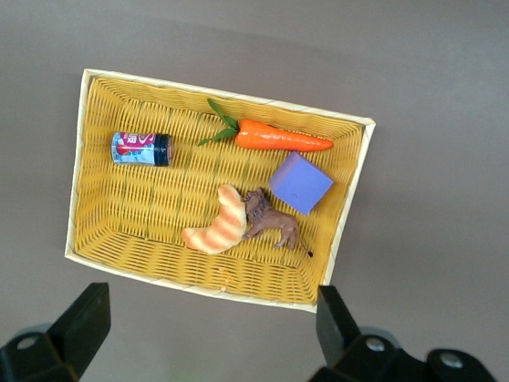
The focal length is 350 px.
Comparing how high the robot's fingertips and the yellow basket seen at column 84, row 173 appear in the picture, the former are lower.
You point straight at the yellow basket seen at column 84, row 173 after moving 20.9 centimetres left and 0.7 centimetres up.
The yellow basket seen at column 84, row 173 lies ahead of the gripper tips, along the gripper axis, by 34.3 centimetres.
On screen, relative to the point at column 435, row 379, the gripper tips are higher.
